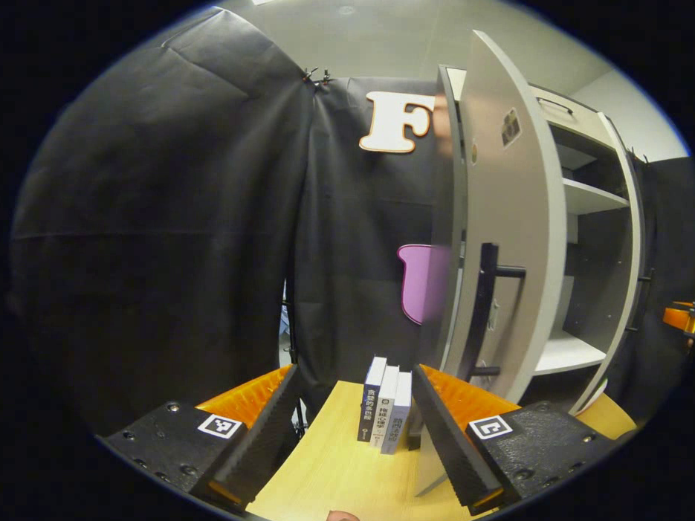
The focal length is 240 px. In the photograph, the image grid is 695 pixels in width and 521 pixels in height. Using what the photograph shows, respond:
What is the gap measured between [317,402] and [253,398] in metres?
0.845

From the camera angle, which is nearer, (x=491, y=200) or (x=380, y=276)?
(x=491, y=200)

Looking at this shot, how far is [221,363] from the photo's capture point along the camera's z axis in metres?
0.410

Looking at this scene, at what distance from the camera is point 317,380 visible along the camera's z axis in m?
0.742

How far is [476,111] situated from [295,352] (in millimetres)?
857

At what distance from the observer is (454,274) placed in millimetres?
344

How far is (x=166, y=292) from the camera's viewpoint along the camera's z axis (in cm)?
30.0

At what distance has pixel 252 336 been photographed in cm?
53.1

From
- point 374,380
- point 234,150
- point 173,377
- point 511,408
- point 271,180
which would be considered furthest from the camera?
point 271,180

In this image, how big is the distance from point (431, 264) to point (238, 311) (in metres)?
0.498

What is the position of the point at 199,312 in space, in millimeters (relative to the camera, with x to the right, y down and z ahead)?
(-272, 106, 365)

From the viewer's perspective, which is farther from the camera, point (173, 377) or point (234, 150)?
point (234, 150)

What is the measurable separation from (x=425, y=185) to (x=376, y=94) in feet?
1.451

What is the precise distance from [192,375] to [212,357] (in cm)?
6.8

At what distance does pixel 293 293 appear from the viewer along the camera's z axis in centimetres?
71.7

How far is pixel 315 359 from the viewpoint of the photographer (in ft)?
2.423

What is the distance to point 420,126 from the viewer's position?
641 millimetres

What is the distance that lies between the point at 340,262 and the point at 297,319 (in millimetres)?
244

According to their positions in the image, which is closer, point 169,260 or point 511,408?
point 511,408

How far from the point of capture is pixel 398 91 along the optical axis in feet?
2.122

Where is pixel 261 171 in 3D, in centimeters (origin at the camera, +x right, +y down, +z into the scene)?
(-20.5, -23.9, 50.0)

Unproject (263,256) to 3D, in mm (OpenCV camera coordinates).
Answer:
(-206, -13, 557)

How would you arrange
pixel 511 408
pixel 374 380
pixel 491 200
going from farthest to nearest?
pixel 374 380, pixel 491 200, pixel 511 408
